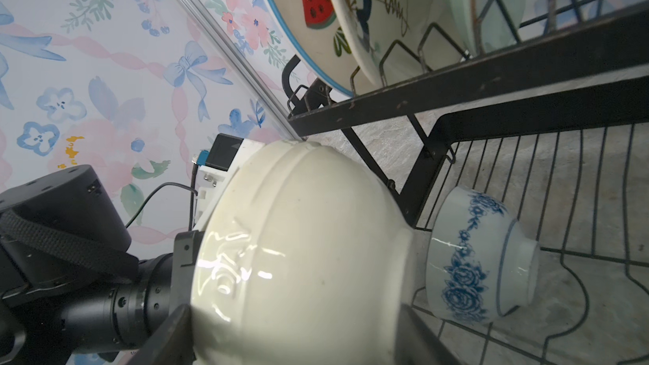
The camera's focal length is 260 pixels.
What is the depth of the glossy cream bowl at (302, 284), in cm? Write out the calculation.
Actual size ≈ 6.7 cm
Edge pixels: (200, 250), (400, 302)
Apparent size = √((400 − 200)² + (302 − 250)²) = 207 px
Depth = focal length × actual size ÷ apparent size = 260 × 6.7 ÷ 207 = 8.4 cm
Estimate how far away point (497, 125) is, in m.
0.339
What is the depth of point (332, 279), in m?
0.079
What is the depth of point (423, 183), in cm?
35.1
